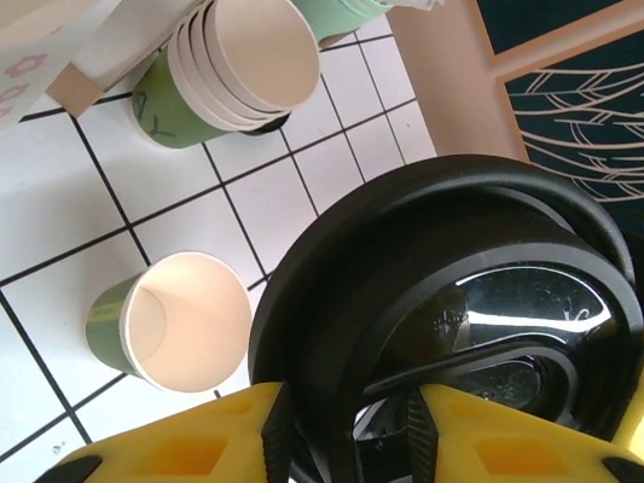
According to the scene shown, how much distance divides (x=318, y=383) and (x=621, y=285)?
2.37 inches

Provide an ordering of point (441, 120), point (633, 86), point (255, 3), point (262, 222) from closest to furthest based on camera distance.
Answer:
point (255, 3) < point (262, 222) < point (633, 86) < point (441, 120)

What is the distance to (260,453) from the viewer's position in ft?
0.221

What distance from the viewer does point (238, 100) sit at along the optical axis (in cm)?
30.9

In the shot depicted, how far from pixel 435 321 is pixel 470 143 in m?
0.736

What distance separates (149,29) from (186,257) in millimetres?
195

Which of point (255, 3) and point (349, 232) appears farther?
point (255, 3)

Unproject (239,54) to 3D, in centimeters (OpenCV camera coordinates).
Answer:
(-5.7, -13.0, 33.3)

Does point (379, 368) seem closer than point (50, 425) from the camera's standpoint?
Yes

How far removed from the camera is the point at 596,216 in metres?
0.094

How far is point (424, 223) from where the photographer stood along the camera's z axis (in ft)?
0.276

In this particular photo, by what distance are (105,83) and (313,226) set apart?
1.009 ft

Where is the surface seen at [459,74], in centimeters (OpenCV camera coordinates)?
(21.5, -26.1, 72.9)

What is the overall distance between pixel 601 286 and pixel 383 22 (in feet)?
2.264

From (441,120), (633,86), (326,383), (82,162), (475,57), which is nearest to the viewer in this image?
(326,383)

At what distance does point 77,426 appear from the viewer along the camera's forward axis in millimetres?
346

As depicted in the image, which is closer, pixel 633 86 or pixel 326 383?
pixel 326 383

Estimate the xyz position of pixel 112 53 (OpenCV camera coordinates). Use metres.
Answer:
(-0.152, -0.137, 0.350)

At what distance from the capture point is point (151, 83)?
0.359 meters

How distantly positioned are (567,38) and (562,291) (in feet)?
2.193

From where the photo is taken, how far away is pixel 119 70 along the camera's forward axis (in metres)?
0.348

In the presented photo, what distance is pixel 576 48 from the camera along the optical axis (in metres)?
0.619

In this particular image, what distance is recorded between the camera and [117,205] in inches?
15.23
